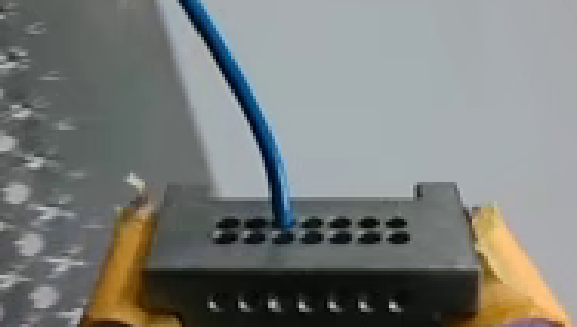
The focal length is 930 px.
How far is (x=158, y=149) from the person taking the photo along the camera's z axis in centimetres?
36.4

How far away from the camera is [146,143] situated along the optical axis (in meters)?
0.364

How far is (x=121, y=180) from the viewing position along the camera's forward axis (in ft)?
1.179

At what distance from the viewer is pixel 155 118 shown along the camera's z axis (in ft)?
1.201

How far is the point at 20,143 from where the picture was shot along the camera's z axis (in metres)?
0.353

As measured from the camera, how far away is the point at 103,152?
0.359 metres

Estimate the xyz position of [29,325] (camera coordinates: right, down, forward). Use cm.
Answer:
(-9.4, 5.9, 34.3)

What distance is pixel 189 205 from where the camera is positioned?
0.131 m

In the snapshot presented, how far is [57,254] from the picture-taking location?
349mm

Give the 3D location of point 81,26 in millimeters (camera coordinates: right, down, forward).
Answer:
(-82, -54, 365)

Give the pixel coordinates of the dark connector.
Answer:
[310,254]
